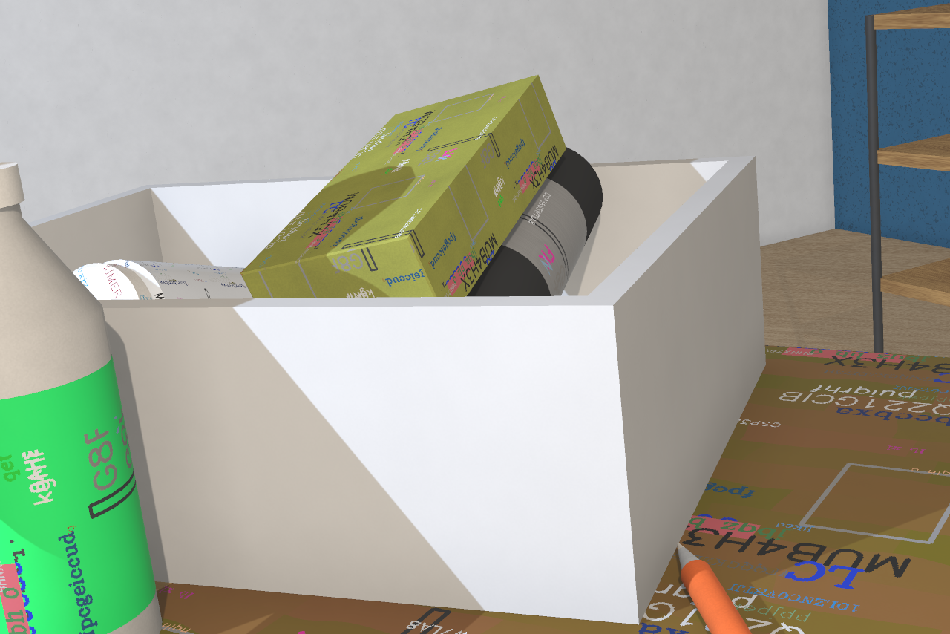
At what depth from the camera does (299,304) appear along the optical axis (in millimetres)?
480

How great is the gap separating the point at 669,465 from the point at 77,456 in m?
0.225

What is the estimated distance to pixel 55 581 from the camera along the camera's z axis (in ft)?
1.490

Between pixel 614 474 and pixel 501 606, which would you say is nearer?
pixel 614 474

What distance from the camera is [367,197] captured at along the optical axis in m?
0.580

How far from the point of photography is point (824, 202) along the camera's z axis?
3.949 metres

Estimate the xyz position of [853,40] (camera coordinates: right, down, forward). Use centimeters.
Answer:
(111.0, -81.0, 374.9)

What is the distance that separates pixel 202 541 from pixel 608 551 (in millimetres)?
173

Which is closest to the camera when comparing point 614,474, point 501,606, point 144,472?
point 614,474

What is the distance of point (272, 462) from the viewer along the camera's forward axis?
50.1cm

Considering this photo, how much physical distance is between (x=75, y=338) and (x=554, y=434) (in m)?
0.171

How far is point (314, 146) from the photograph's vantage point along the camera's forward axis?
314.1 centimetres

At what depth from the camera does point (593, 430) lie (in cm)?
44.8

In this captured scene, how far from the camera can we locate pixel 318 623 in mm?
490

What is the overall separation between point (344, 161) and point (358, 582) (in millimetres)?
2741

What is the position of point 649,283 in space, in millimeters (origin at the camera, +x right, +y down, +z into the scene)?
(65, -12, 479)

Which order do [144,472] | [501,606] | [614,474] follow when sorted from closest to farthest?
[614,474], [501,606], [144,472]

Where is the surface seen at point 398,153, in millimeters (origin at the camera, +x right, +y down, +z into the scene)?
(-37, -80, 624)

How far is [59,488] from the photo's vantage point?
1.472 feet

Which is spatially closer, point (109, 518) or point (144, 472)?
point (109, 518)

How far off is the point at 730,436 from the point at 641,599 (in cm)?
18.1

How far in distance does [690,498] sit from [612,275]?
0.408 feet

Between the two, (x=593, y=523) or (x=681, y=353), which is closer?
(x=593, y=523)
